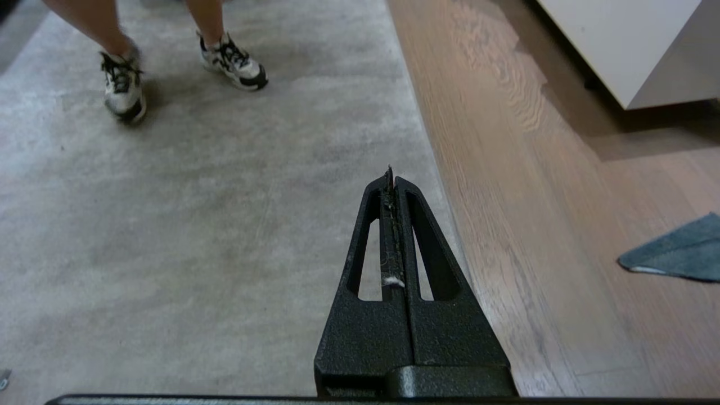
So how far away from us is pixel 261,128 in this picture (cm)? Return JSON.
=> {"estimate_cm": 107.3}
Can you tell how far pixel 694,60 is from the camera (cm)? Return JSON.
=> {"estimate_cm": 79.0}
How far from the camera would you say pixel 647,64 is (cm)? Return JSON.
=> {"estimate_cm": 80.9}
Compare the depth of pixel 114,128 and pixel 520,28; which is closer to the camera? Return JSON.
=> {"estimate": "pixel 114,128"}
